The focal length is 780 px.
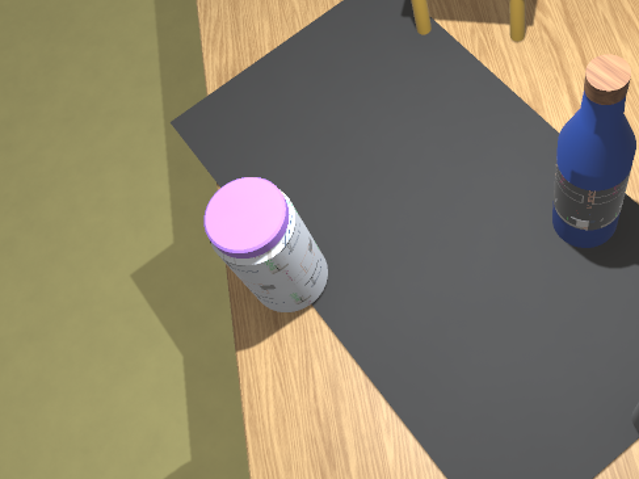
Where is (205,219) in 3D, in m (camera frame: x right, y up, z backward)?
(-0.091, 0.016, -0.637)

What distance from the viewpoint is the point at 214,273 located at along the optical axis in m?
1.60

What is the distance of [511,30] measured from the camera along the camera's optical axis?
0.80 meters

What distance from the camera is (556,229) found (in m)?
0.70

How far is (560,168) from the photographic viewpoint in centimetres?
60.6

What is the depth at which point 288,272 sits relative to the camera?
66.4 centimetres

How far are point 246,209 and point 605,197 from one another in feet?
0.95

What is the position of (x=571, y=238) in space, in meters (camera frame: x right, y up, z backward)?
(0.229, 0.001, -0.691)

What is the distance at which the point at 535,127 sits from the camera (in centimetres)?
76.2

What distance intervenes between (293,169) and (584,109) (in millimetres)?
346

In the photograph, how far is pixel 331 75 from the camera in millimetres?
846

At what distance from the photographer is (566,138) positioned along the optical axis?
0.58 metres

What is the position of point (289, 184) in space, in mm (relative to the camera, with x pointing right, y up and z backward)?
(-31, 57, -802)

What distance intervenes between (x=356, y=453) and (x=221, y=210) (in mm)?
240

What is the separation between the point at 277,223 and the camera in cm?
62.0
